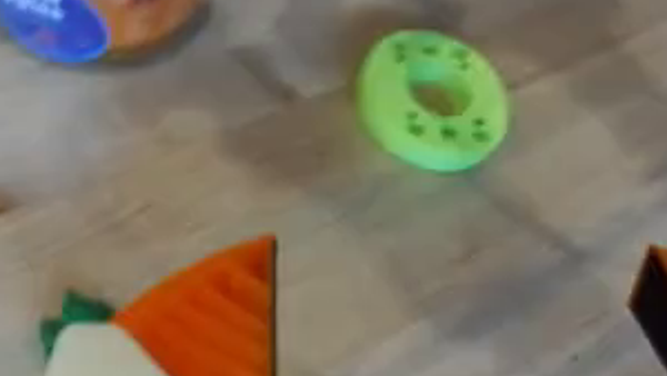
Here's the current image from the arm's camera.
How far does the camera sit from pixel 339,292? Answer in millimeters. Roughly 399 millimeters.
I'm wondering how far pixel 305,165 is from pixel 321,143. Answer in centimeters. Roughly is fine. Best guess: 2 centimeters.
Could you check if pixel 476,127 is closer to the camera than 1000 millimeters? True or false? True.
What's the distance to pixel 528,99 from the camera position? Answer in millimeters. Depth: 514 millimeters.
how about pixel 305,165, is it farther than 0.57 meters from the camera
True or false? False.
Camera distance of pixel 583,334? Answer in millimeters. The camera is 436 millimeters from pixel 583,334.
